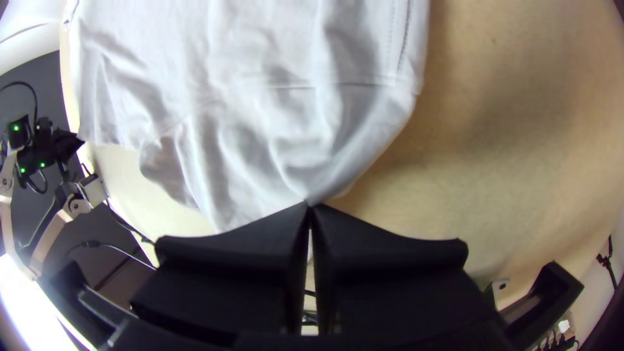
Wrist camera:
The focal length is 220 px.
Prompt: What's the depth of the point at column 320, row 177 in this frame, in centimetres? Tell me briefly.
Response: The camera is 11.9 centimeters from the point at column 320, row 177.

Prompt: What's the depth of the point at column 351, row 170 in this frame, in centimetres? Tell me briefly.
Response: The camera is 11.2 centimeters from the point at column 351, row 170.

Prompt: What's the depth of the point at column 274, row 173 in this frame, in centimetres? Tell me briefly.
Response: The camera is 13.4 centimeters from the point at column 274, row 173.

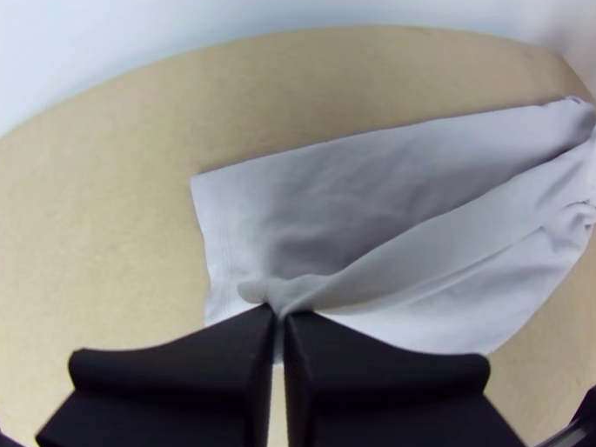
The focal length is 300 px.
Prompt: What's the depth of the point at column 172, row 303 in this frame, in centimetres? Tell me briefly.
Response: The camera is 18.4 centimeters from the point at column 172, row 303.

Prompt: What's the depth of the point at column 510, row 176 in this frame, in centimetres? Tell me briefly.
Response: The camera is 23.5 centimeters from the point at column 510, row 176.

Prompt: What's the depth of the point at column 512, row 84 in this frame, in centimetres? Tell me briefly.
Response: The camera is 33.6 centimeters from the point at column 512, row 84.

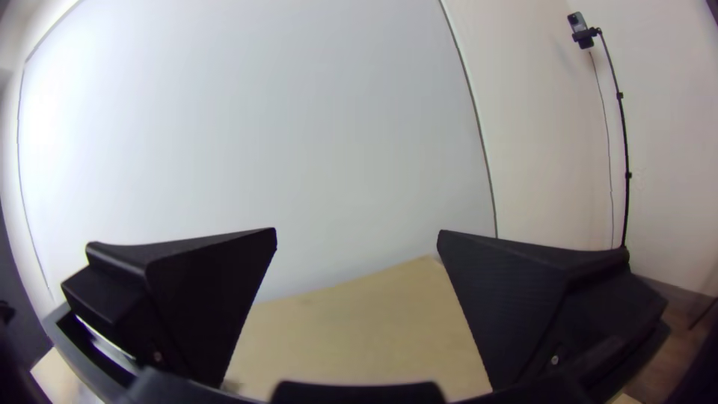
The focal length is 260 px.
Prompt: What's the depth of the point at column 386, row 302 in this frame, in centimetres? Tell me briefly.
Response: The camera is 44.5 centimeters from the point at column 386, row 302.

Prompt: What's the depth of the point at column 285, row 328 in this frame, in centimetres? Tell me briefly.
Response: The camera is 41.6 centimeters from the point at column 285, row 328.

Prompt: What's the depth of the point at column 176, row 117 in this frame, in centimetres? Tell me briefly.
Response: The camera is 49.5 centimeters from the point at column 176, row 117.

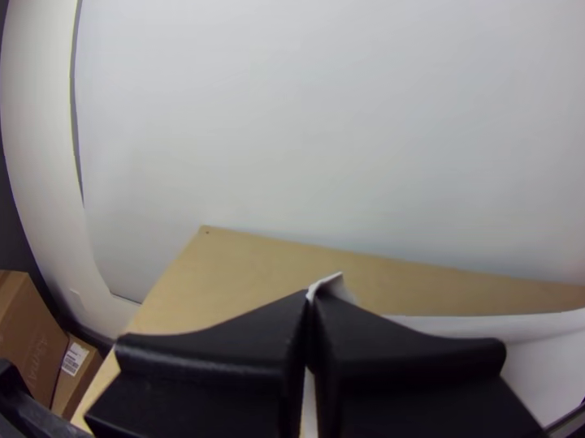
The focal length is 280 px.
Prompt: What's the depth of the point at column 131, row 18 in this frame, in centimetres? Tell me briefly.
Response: The camera is 39.9 centimeters from the point at column 131, row 18.

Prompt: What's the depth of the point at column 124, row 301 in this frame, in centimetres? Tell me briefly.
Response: The camera is 82.3 centimeters from the point at column 124, row 301.

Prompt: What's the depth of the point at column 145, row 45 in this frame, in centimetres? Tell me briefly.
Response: The camera is 42.9 centimeters from the point at column 145, row 45.

